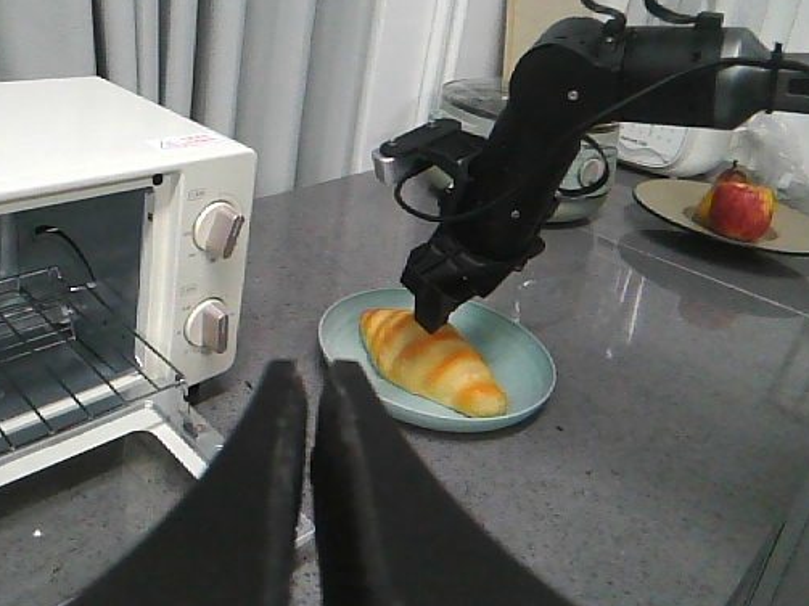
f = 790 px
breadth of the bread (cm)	6.1
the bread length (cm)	13.1
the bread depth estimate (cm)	62.8
